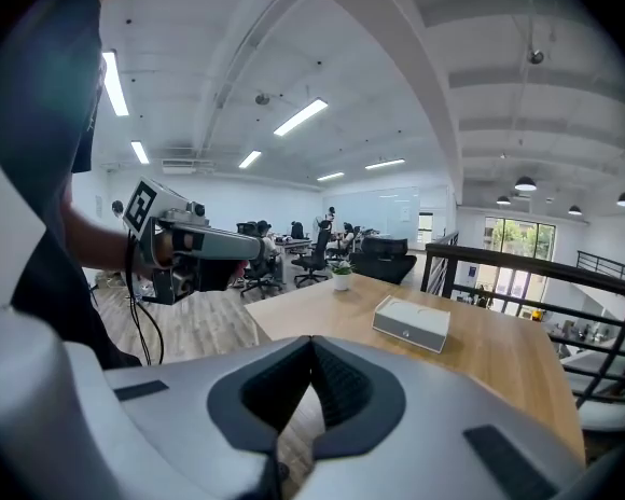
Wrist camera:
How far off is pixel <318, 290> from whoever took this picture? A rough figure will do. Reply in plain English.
The camera is separated from pixel <318, 290> by 0.9 m.

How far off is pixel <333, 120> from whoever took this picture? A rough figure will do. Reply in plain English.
The camera is separated from pixel <333, 120> by 3.5 m.

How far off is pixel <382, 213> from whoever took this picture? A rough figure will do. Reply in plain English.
The camera is separated from pixel <382, 213> by 5.2 m.

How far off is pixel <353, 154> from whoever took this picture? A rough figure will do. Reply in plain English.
The camera is separated from pixel <353, 154> by 5.1 m.

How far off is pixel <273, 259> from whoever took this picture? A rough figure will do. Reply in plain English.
The camera is separated from pixel <273, 259> by 2.6 m.

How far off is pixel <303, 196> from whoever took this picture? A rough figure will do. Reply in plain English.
The camera is separated from pixel <303, 196> by 6.5 m.

